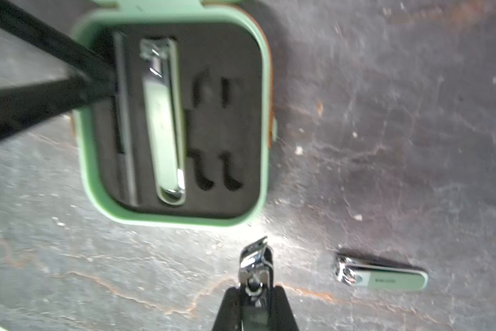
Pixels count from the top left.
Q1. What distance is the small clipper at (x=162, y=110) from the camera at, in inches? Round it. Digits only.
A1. 5

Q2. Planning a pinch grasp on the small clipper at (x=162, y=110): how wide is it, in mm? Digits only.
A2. 21

